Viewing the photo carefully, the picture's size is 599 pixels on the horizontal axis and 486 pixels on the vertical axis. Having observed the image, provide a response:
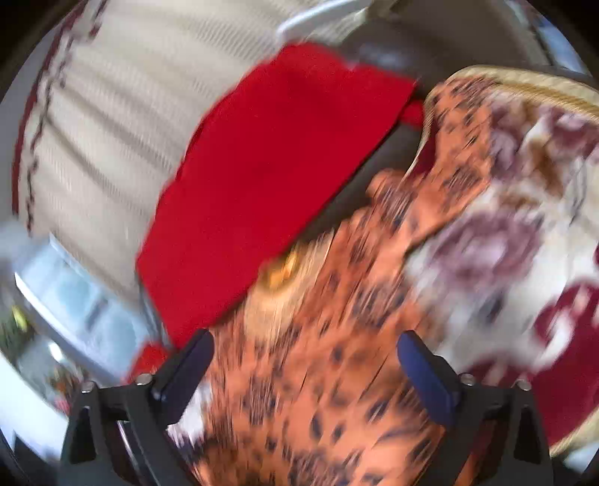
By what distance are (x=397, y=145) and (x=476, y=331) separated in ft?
1.35

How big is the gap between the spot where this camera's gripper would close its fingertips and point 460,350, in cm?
16.1

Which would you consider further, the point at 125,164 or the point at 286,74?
the point at 125,164

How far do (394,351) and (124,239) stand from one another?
141.1 centimetres

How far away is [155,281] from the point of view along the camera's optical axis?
3.024ft

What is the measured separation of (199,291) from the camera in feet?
2.55

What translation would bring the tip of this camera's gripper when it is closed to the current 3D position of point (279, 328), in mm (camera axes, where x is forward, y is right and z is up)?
(290, -46, -87)

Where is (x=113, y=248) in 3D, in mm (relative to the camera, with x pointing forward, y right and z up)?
(1055, -1170, 84)

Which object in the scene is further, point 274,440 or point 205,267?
point 205,267

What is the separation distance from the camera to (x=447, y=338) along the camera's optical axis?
190mm

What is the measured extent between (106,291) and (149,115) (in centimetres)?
119.3

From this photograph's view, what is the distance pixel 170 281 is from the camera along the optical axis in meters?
0.86

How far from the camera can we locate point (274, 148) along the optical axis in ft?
1.79

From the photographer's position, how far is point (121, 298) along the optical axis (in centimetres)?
123.0

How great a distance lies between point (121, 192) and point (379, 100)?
1204 mm

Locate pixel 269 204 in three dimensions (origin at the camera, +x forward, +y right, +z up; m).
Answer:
(0.587, -0.091, 0.152)

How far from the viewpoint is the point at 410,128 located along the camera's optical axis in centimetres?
40.2

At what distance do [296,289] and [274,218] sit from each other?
0.22m

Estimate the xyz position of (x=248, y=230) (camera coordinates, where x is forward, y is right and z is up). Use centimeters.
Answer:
(63.3, -15.7, 8.9)

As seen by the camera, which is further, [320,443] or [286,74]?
[286,74]

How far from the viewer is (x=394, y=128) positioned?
418mm

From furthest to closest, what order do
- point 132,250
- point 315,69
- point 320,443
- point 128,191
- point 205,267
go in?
point 132,250 → point 128,191 → point 205,267 → point 315,69 → point 320,443

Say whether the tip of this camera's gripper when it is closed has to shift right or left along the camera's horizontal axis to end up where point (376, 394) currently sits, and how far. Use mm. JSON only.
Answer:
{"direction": "right", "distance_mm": 75}

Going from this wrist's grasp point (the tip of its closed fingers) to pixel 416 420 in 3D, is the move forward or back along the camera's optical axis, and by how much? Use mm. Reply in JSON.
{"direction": "forward", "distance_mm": 28}

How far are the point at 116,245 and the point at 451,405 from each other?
1.55 meters

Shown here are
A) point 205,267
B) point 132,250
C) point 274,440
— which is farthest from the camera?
point 132,250

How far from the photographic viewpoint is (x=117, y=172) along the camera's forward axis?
0.81 m
